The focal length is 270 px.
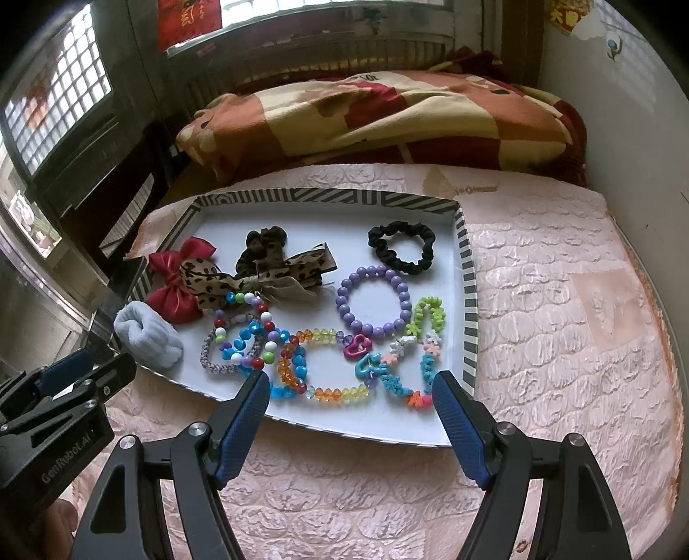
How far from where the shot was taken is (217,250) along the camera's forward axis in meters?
0.279

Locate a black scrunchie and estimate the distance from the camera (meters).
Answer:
(403, 248), 0.253 meters

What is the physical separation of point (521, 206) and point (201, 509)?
0.394m

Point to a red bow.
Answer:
(176, 280)

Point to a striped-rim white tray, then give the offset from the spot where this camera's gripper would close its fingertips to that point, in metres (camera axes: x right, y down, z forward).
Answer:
(469, 302), offset (0.091, -0.038, 0.058)

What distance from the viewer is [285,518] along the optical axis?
14.0 cm

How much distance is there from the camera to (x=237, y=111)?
0.905 ft

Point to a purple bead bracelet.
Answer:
(375,298)

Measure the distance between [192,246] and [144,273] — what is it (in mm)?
65

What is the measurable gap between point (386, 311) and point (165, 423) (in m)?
0.225

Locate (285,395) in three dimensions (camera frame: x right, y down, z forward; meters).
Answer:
(-0.045, 0.066, 0.182)

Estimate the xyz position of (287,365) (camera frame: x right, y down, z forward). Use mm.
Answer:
(-44, 45, 188)

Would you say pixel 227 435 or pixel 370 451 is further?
pixel 370 451

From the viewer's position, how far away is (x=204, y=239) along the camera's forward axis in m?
0.270

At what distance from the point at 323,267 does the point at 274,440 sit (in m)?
0.144

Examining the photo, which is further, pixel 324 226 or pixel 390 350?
pixel 324 226

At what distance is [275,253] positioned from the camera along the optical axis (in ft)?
0.772

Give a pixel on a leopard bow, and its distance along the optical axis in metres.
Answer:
(259, 276), 0.226 metres

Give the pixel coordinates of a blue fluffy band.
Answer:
(148, 337)

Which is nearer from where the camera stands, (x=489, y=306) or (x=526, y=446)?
(x=526, y=446)

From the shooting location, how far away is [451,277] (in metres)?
0.230

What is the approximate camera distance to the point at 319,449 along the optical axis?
0.550 ft

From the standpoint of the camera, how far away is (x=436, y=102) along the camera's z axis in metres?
0.249
